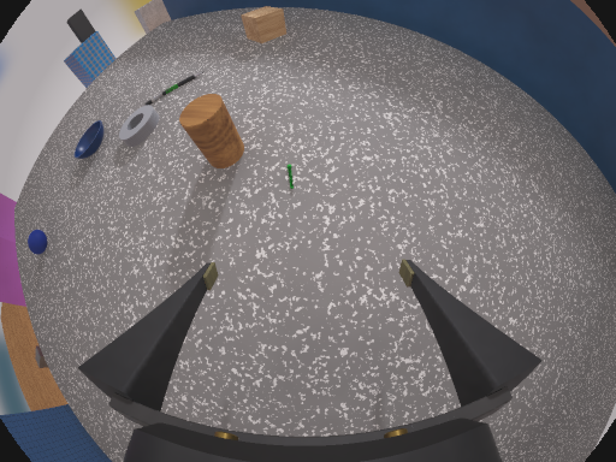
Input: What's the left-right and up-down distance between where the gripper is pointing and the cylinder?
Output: 7.5 cm left, 7.7 cm up
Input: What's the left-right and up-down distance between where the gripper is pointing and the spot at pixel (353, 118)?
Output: 4.9 cm right, 8.7 cm up
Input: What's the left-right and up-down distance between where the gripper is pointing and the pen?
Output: 21.4 cm left, 16.4 cm up
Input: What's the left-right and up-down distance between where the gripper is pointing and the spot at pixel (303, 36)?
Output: 0.5 cm left, 25.2 cm up
